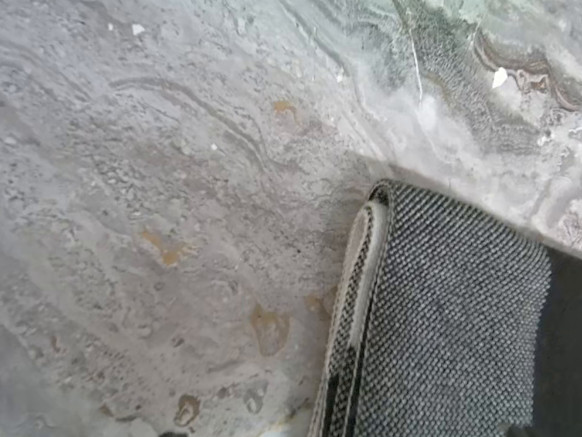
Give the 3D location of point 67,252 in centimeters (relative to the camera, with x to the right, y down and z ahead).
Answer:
(-6.2, 0.9, 12.3)

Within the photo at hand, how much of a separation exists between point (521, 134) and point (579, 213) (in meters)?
0.052

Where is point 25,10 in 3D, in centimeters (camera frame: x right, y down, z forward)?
(-7.5, -5.6, 12.6)

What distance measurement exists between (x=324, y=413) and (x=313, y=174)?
0.075 m

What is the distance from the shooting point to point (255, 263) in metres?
0.137

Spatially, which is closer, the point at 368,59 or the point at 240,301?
the point at 240,301

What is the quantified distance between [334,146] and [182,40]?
61mm

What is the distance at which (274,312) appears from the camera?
0.137m

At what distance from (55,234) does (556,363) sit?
17.7 cm

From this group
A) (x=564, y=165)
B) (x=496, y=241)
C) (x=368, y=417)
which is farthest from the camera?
(x=564, y=165)

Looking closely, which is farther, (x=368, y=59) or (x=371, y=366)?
(x=368, y=59)

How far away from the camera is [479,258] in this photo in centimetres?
13.4

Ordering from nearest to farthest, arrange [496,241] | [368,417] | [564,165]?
1. [368,417]
2. [496,241]
3. [564,165]

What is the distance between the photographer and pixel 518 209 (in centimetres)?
17.3

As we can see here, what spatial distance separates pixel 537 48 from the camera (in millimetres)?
186

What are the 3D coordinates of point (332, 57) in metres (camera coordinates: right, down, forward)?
(0.017, -0.058, 0.153)

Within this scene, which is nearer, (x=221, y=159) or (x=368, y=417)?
(x=368, y=417)

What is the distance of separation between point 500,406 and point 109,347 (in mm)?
129

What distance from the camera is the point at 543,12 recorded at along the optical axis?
190 millimetres

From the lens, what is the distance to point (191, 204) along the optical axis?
133 mm

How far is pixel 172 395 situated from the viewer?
12.6 centimetres

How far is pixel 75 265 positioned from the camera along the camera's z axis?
0.405 feet
